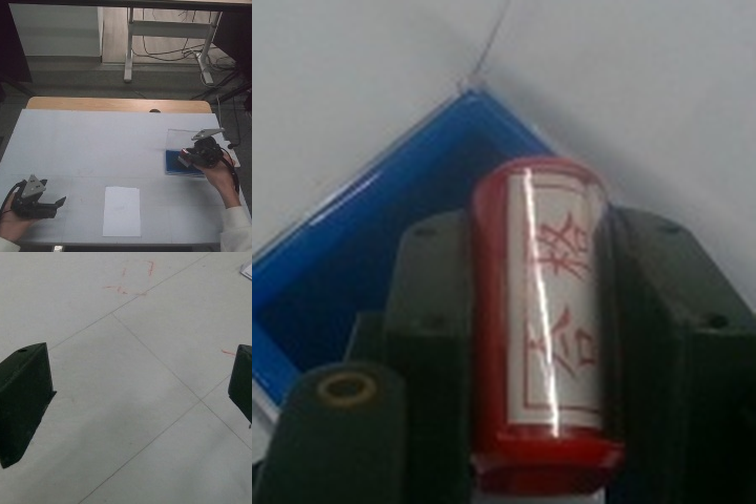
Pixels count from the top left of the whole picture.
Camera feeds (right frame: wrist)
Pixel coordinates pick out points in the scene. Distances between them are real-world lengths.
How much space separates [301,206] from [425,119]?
0.123 ft

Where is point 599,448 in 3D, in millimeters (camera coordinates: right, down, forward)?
(11, 23, 87)

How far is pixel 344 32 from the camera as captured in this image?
19.5cm

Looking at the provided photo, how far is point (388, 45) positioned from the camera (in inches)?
7.67

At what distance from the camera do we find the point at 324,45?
0.635 ft

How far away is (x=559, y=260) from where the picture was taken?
9.5 cm

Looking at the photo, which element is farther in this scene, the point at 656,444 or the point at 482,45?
the point at 482,45

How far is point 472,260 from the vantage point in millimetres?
96

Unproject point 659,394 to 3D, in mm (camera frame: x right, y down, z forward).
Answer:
(17, 15, 79)

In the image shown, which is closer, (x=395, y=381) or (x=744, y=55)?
(x=395, y=381)

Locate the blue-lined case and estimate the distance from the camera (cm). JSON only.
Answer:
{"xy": [317, 290], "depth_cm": 15.3}

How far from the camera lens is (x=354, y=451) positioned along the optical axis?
61mm

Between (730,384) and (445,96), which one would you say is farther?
(445,96)

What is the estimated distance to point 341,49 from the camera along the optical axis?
19.4cm

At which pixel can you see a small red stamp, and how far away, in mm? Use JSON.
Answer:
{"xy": [539, 324], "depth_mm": 91}

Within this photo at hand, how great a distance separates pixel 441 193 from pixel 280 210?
0.138ft

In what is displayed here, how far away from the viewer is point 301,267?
6.05 inches
